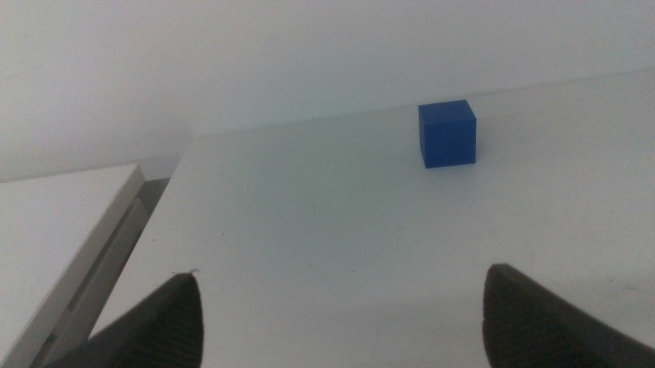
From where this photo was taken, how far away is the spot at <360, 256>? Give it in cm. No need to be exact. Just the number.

38

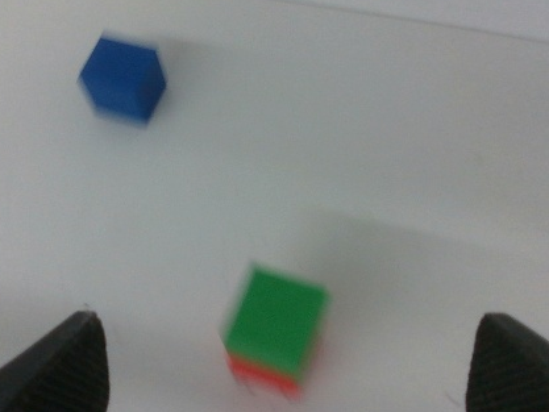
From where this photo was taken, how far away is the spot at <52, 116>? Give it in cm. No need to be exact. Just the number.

52

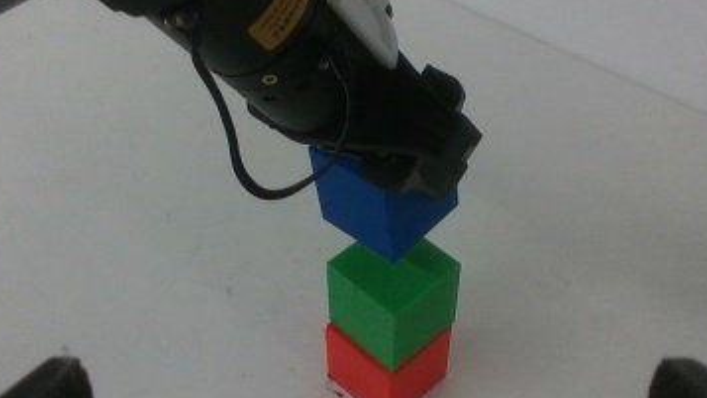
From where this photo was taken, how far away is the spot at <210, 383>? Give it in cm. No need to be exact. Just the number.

53

